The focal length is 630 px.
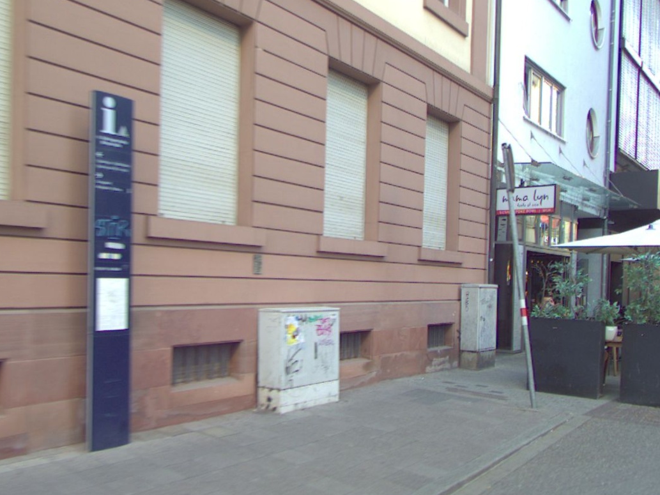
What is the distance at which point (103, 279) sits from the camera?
4.93 metres

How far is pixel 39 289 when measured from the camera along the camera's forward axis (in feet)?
15.5

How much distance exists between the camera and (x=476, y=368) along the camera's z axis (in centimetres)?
1085

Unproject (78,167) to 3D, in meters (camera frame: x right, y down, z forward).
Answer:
(-2.08, -0.65, 5.05)

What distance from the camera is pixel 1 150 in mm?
4714

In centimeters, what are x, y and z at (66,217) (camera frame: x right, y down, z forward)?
(-214, -25, 494)

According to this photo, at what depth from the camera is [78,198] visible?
502 cm

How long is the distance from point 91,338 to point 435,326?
715cm

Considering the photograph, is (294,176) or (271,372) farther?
(294,176)

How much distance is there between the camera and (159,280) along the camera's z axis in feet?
18.9

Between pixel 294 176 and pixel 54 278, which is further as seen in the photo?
pixel 294 176

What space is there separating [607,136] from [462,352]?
35.6 feet

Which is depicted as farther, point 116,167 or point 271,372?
point 271,372

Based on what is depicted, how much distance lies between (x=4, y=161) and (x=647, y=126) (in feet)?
73.1

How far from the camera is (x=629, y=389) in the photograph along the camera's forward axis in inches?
341

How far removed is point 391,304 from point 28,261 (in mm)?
5679

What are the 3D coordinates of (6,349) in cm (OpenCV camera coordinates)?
(-241, 73, 440)

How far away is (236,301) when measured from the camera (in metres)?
6.69

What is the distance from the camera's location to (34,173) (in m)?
4.69

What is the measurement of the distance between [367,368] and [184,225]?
3808 mm

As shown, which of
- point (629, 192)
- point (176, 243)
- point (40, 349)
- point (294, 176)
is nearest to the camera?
point (40, 349)

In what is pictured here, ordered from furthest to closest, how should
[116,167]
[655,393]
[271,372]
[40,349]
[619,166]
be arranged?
[619,166] → [655,393] → [271,372] → [116,167] → [40,349]

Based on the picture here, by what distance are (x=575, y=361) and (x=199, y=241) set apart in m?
5.56
